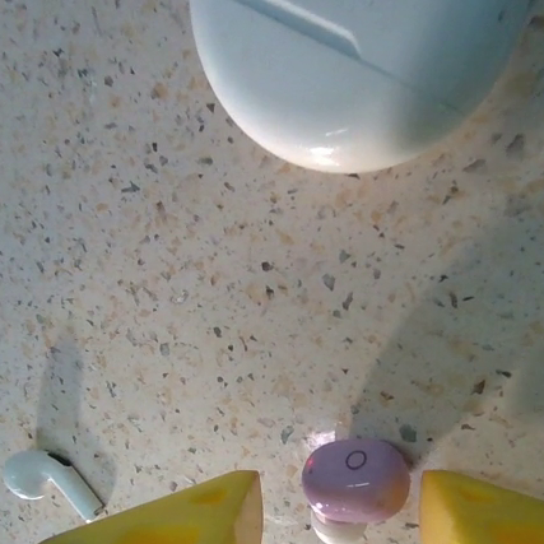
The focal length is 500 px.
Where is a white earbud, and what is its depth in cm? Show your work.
Location: (54, 477)
Edges: (6, 464), (97, 496)
Size in pixels = √((97 - 6)² + (496 - 464)²) = 96 px
Physical size ≈ 2.9 cm
Distance = focal length × physical size / size in pixels = 500 × 2.9 / 96 = 15.1 cm
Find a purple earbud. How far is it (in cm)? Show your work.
Location: (356, 482)
Edges: (310, 501), (408, 476)
Size in pixels = √((408 - 310)² + (501 - 476)²) = 101 px
Physical size ≈ 1.9 cm
Distance = focal length × physical size / size in pixels = 500 × 1.9 / 101 = 9.4 cm
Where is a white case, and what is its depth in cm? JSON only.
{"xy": [350, 77], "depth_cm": 6.4}
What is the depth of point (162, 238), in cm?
11.2
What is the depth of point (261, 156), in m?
0.10
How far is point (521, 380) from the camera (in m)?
0.09
